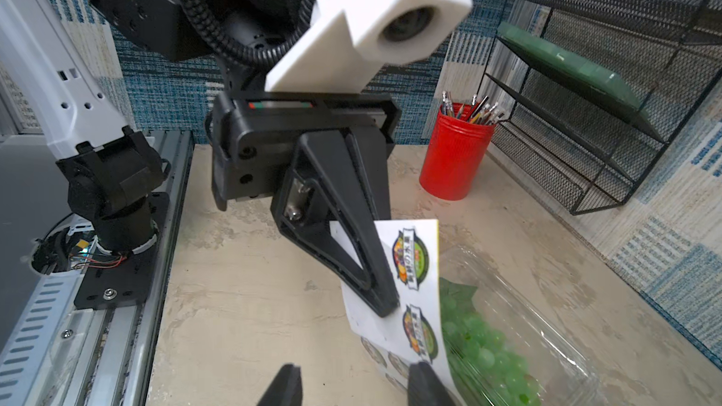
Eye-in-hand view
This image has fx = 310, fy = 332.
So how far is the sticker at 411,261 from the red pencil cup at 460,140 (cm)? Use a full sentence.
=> The red pencil cup at 460,140 lies at a distance from the sticker at 411,261 of about 49.7 cm.
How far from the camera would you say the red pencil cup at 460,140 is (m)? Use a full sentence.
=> The z-distance from the camera to the red pencil cup at 460,140 is 0.571 m.
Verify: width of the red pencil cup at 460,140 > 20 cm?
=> No
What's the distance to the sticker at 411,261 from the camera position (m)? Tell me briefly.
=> The depth of the sticker at 411,261 is 0.125 m.
